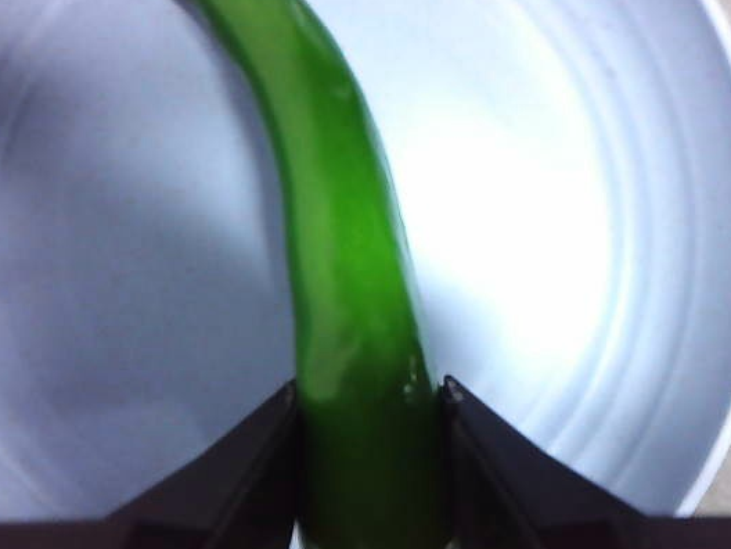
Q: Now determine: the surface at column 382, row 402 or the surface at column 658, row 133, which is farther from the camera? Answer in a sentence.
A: Measured from the camera, the farther of the surface at column 382, row 402 and the surface at column 658, row 133 is the surface at column 658, row 133.
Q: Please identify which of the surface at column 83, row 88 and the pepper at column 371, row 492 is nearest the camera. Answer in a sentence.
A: In the comparison between the surface at column 83, row 88 and the pepper at column 371, row 492, the closer to the camera is the pepper at column 371, row 492.
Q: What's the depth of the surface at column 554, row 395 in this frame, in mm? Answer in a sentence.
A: The surface at column 554, row 395 has a depth from the camera of 200 mm.
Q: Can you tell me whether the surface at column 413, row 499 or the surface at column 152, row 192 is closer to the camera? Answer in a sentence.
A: Comparing the surface at column 413, row 499 and the surface at column 152, row 192, the smaller distance from the camera belongs to the surface at column 413, row 499.
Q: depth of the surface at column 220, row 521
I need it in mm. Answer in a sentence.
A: The surface at column 220, row 521 sits 81 mm from the camera.
